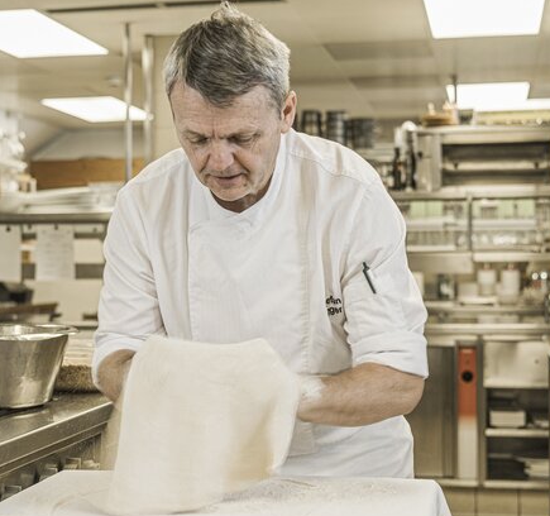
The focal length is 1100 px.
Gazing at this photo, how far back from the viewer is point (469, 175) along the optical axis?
647cm

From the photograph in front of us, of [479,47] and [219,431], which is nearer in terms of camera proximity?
[219,431]

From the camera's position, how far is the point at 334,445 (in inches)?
79.0

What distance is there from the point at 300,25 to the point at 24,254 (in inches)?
176

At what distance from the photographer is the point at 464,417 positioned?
5.85 metres

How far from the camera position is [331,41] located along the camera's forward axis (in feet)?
22.3

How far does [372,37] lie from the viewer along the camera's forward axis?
671 cm

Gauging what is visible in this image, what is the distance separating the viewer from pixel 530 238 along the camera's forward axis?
20.6 ft

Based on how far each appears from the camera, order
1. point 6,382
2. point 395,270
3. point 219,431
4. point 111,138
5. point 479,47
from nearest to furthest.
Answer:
point 219,431 → point 395,270 → point 6,382 → point 479,47 → point 111,138

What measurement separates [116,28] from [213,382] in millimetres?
5091

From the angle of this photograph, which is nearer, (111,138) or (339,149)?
(339,149)

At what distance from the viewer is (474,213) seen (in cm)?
640

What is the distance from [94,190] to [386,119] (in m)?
6.22

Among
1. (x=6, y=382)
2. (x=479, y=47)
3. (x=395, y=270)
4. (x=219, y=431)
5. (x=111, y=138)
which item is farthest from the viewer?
(x=111, y=138)

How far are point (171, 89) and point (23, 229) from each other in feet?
11.1

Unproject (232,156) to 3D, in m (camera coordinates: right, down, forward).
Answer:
(-0.07, -0.16, 1.75)

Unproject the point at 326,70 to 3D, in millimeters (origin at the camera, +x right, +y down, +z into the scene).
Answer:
(369, -1340, 7877)

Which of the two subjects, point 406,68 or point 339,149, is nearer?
point 339,149

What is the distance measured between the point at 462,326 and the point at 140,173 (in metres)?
4.04

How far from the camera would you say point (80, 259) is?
31.5ft

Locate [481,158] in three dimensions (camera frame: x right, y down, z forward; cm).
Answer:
(121, -58, 648)

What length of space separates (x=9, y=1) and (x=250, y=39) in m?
4.30

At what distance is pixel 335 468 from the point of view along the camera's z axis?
78.9 inches
